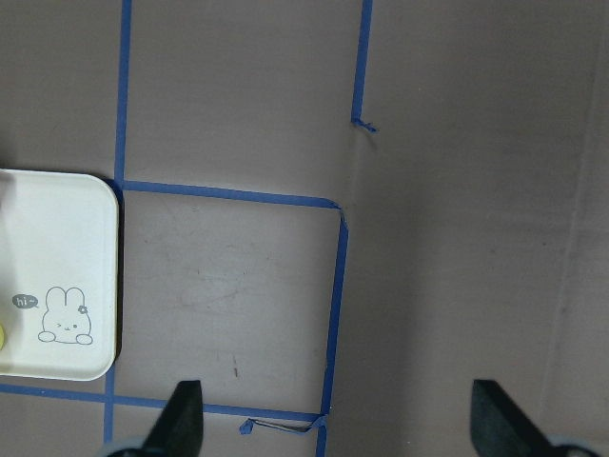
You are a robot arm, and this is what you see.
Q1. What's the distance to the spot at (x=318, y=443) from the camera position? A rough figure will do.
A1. I'd say 49 centimeters.

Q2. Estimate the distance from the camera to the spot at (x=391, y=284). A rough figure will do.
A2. Its depth is about 47 centimeters.

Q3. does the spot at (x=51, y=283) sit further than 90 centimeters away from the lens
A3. No.

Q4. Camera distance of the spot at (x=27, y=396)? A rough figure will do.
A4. About 49 centimeters.

